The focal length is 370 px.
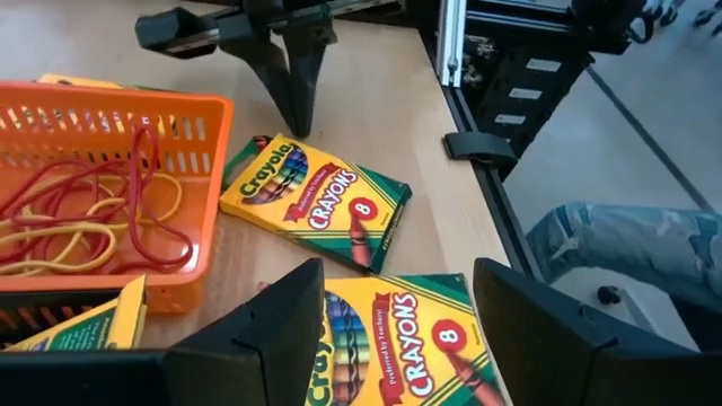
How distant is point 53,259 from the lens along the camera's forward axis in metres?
0.169

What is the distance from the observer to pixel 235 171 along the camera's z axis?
24.0 cm

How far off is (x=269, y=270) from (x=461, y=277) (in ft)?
0.357

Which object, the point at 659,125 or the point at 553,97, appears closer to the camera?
the point at 553,97

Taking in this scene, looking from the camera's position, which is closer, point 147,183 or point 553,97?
point 147,183

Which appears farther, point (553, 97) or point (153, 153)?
point (553, 97)

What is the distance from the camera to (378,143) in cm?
28.3

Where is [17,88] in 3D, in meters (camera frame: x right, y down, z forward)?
(-0.170, -0.058, 0.178)

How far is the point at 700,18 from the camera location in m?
3.128

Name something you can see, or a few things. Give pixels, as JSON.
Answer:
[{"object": "orange mesh tray", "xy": [135, 113]}]

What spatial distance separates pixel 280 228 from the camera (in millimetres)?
215

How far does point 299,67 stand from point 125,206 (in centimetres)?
14.3

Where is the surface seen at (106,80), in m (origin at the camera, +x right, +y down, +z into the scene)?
(-0.197, -0.096, 0.276)

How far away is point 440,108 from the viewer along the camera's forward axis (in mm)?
326

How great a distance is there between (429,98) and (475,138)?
0.065 meters

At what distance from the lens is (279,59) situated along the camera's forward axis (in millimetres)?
266

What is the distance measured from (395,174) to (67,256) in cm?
19.6

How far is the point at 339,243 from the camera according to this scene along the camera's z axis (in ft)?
0.702
